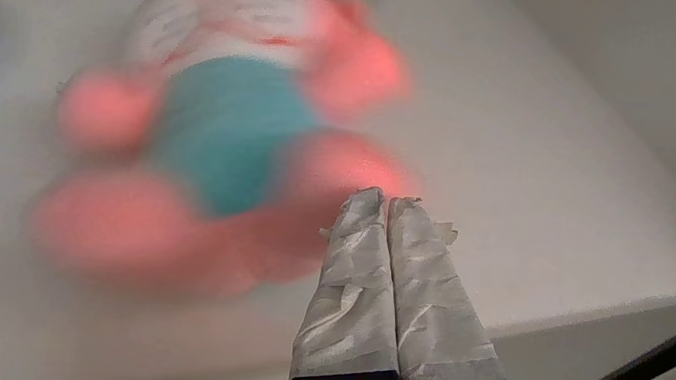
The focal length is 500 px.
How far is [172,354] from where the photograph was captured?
0.622ft

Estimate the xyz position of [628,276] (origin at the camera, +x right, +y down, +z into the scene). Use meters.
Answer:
(0.201, 0.060, 0.341)

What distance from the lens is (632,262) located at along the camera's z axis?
35.5 cm

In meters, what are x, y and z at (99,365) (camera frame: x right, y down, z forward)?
(-0.089, 0.066, 0.179)

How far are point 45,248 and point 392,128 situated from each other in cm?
24.8

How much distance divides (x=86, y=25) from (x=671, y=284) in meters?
0.440

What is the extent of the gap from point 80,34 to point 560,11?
0.544 metres

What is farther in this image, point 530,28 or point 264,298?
point 530,28

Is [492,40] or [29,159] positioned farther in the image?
[492,40]

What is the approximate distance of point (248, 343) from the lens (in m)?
0.195

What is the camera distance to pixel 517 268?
30.7 cm

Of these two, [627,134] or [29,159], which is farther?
[627,134]

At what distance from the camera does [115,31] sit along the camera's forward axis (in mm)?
336

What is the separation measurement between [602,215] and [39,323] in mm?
382

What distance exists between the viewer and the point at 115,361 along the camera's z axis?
18.2 cm

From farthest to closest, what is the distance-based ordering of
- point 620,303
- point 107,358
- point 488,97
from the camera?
point 488,97 > point 620,303 > point 107,358

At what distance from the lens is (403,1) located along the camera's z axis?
574 millimetres

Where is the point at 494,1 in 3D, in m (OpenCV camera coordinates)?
(0.208, -0.252, 0.685)

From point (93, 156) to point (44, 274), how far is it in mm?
72

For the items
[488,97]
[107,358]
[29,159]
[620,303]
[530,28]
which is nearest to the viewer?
[107,358]

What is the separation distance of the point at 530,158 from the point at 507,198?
74mm

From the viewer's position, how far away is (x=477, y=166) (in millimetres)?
381

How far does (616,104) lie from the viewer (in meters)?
0.547
